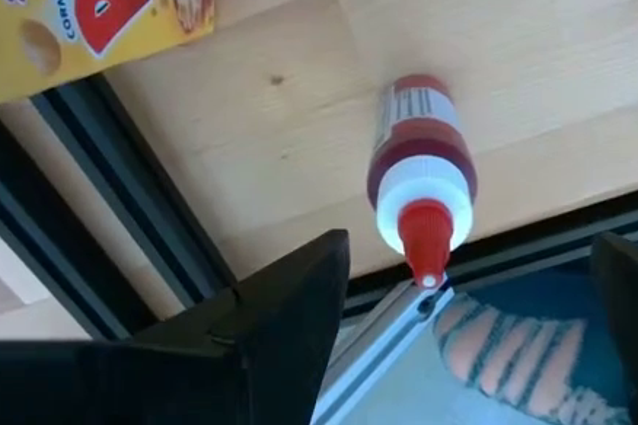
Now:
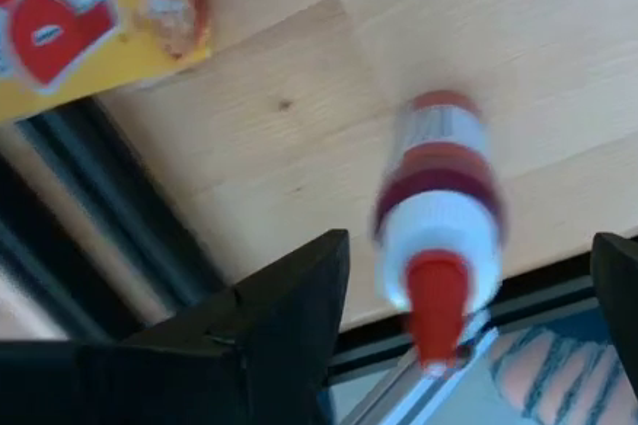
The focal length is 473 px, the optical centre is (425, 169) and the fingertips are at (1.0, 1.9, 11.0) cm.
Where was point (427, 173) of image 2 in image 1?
[416, 141]
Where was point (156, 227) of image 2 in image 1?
[151, 188]
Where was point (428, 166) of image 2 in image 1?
[417, 136]
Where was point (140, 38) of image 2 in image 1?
[164, 13]
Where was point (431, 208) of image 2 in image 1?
[422, 168]
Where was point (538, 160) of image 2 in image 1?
[499, 140]
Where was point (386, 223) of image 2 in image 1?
[382, 180]
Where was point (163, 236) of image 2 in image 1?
[157, 196]
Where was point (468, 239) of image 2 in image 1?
[452, 192]
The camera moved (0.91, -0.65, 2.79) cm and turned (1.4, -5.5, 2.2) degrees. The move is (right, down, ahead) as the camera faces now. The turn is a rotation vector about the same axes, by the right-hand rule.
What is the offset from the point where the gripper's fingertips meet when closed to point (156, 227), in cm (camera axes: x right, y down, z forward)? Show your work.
Same point in image 1: (151, 188)
Lens distortion: small
Corrected for the turn = (151, 188) rotated by (-1.4, 5.5, -2.2) degrees = (209, 208)
Disparity in x = 209 - 156 = 53 px
Pixels from centre = 209 - 425 = -216 px
Depth = (focal length × move right - pixels from centre × move ahead) / disparity = (473 × 0.91 - (-216) × 2.79) / 53 = (430.43 - (-602.64)) / 53 = 1033.07 / 53 = 19.5 cm
Right of the camera = (x - centre x) × depth / focal length = (156 - 425) × 19.5 / 473 = -11.1 cm
Down from the camera = (y - centre y) × depth / focal length = (227 - 169) × 19.5 / 473 = 2.4 cm
Offset = (right, down, depth) - fingertips = (-11.1, 2.4, 19.5) - (1.0, 1.9, 11.0) = (-12.1, 0.5, 8.5) cm
If I closed now, would that point be between the fingertips? no
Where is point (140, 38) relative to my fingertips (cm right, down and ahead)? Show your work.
Same point in image 1: (164, 13)
Lens distortion: small
Corrected for the turn = (164, 13) rotated by (-1.4, 5.5, -2.2) degrees = (217, 41)
Disparity in x = 217 - 140 = 77 px
Pixels from centre = 217 - 425 = -208 px
Depth = (focal length × move right - pixels from centre × move ahead) / disparity = (473 × 0.91 - (-208) × 2.79) / 77 = (430.43 - (-580.32)) / 77 = 1010.75 / 77 = 13.1 cm
Right of the camera = (x - centre x) × depth / focal length = (140 - 425) × 13.1 / 473 = -7.9 cm
Down from the camera = (y - centre y) × depth / focal length = (38 - 169) × 13.1 / 473 = -3.6 cm
Offset = (right, down, depth) - fingertips = (-7.9, -3.6, 13.1) - (1.0, 1.9, 11.0) = (-8.9, -5.5, 2.1) cm
If I closed now, would that point be between the fingertips? no
